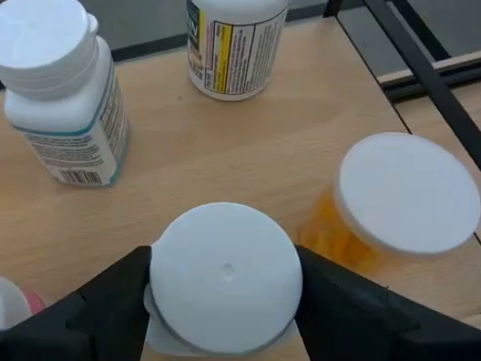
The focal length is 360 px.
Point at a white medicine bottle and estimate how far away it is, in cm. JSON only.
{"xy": [47, 51], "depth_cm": 12.1}
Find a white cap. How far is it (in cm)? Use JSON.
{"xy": [406, 193], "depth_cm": 11.6}
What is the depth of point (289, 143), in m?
0.202
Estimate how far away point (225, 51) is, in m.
0.181
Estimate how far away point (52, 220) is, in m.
0.186
